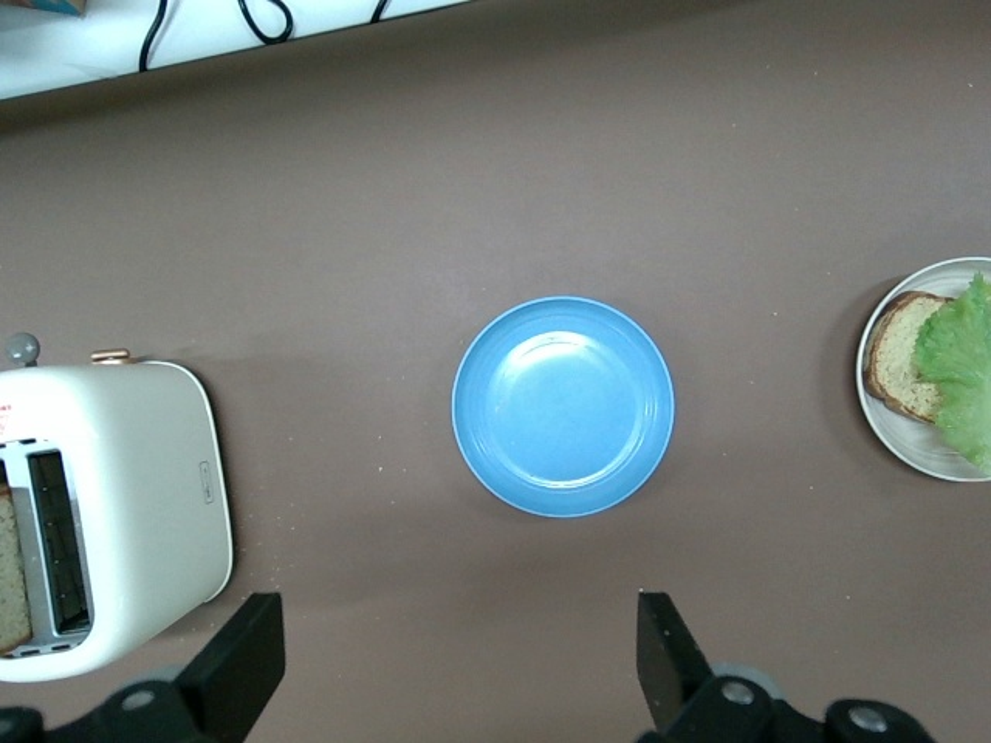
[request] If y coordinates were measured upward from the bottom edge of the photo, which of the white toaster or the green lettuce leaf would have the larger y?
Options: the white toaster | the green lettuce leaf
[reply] the green lettuce leaf
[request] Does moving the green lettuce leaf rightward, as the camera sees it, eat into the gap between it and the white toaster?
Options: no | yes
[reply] no
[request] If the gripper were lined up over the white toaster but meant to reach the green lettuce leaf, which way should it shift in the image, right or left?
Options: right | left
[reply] right
